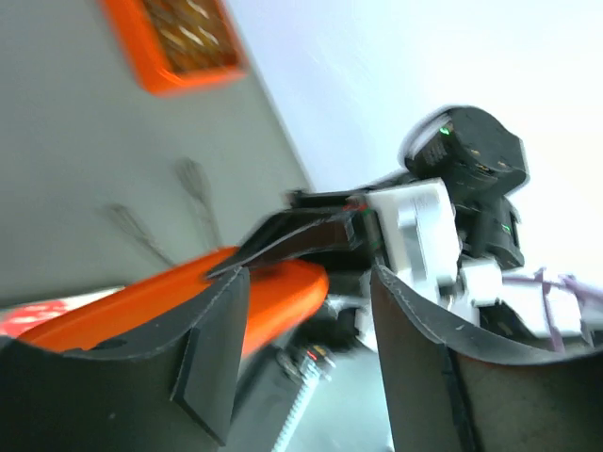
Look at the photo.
**Question:** the surface at (332, 195) further than 0.1 m from cam
A. Yes
B. No
**Answer:** A

**Question:** Along the viewing direction, how far away is the surface at (91, 123)?
A. 0.26 m
B. 0.46 m
C. 0.15 m
D. 0.81 m
**Answer:** B

**Question:** What depth would a depth sensor at the camera report for the surface at (503, 42)?
A. 0.18 m
B. 1.13 m
C. 0.33 m
D. 0.61 m
**Answer:** D

**Question:** What is the depth value of the surface at (398, 398)?
A. 0.03 m
B. 0.19 m
C. 0.05 m
D. 0.10 m
**Answer:** D

**Question:** Distance to the surface at (400, 270) exceeds distance to the surface at (425, 377) by how much?
A. 0.13 m
B. 0.03 m
C. 0.06 m
**Answer:** A

**Question:** Please report the distance between the lens and the surface at (148, 87).
A. 0.53 m
B. 0.25 m
**Answer:** A

**Question:** how far is the surface at (91, 123) from the surface at (332, 195) in real life
A. 0.56 m
B. 0.36 m
**Answer:** B

